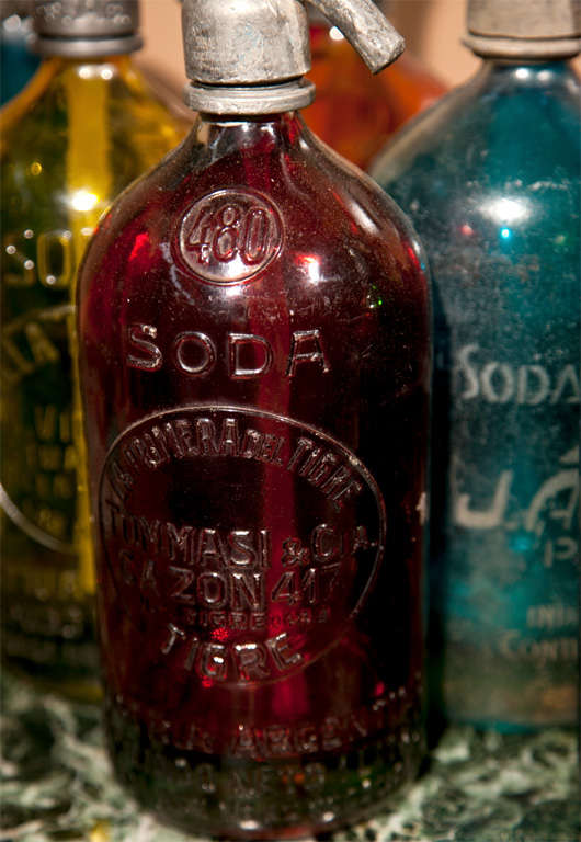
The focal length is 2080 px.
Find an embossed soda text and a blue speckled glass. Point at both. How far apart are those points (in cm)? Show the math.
Embossed soda text: pixel (235, 354), depth ≈ 63.4 cm
Blue speckled glass: pixel (503, 389), depth ≈ 70.3 cm
Gap across the image ≈ 9.0 cm
Depth gap = 70.3 - 63.4 = 6.9 cm
Distance = √(gap across the image² + depth gap²) = √(9.0² + 6.9²) = 11.3 cm
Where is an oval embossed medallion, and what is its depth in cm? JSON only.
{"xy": [238, 539], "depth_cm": 65.4}
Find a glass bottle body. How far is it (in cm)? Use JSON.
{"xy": [260, 481], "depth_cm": 64.8}
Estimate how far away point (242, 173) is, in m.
0.640
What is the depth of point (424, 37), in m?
0.899
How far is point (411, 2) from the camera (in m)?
0.893
